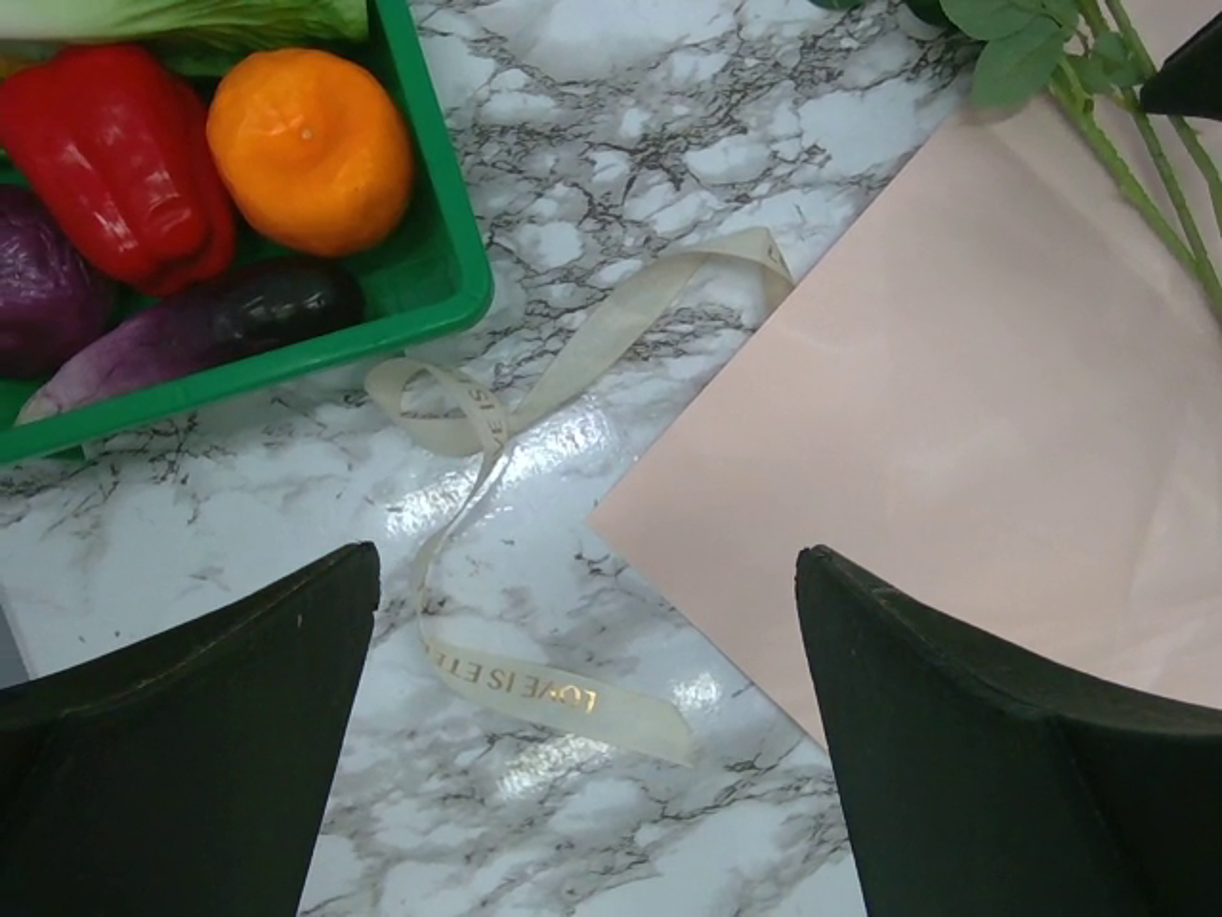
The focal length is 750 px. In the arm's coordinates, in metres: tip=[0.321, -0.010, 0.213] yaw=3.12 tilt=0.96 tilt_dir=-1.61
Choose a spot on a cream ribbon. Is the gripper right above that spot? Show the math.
Cream ribbon: pixel (566, 702)
Spot straight below the gripper: (593, 543)
Gap right in the picture ≈ -0.012 m
Gap up in the picture ≈ -0.070 m
Picture right, in the arm's axes = (cos(yaw), sin(yaw)) = (cos(3.12), sin(3.12)) = (-1.000, 0.022)
Picture up, in the arm's axes = (-sin(yaw), cos(yaw)) = (-0.022, -1.000)
Move = gap right × picture right + gap up × picture up = -0.012 × (-1.000, 0.022) + (-0.070) × (-0.022, -1.000) = (0.014, 0.070) m
New position = tip + move = (0.321, -0.010) + (0.014, 0.070) = (0.335, 0.060) m
Distance to move = √(0.014² + 0.070²) = 0.071 m
Lined up (within 0.02 m)? 0.071 ≥ 0.02, so no
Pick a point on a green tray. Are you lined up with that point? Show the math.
Green tray: pixel (426, 281)
Spot straight below the gripper: (593, 543)
Gap right in the picture ≈ -0.077 m
Gap up in the picture ≈ 0.119 m
Picture right, in the arm's axes = (cos(yaw), sin(yaw)) = (cos(3.12), sin(3.12)) = (-1.000, 0.022)
Picture up, in the arm's axes = (-sin(yaw), cos(yaw)) = (-0.022, -1.000)
Move = gap right × picture right + gap up × picture up = -0.077 × (-1.000, 0.022) + 0.119 × (-0.022, -1.000) = (0.074, -0.121) m
New position = tip + move = (0.321, -0.010) + (0.074, -0.121) = (0.395, -0.131) m
Distance to move = √(0.074² + (-0.121)²) = 0.142 m
Lined up (within 0.02 m)? 0.142 ≥ 0.02, so no
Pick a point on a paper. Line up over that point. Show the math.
Paper: pixel (978, 405)
Spot straight below the gripper: (593, 543)
Gap right in the picture ≈ 0.183 m
Gap up in the picture ≈ 0.064 m
Picture right, in the arm's axes = (cos(yaw), sin(yaw)) = (cos(3.12), sin(3.12)) = (-1.000, 0.022)
Picture up, in the arm's axes = (-sin(yaw), cos(yaw)) = (-0.022, -1.000)
Move = gap right × picture right + gap up × picture up = 0.183 × (-1.000, 0.022) + 0.064 × (-0.022, -1.000) = (-0.184, -0.060) m
New position = tip + move = (0.321, -0.010) + (-0.184, -0.060) = (0.137, -0.070) m
Distance to move = √((-0.184)² + (-0.060)²) = 0.194 m
Lined up before moving (within 0.02 m)? 0.194 ≥ 0.02, so no
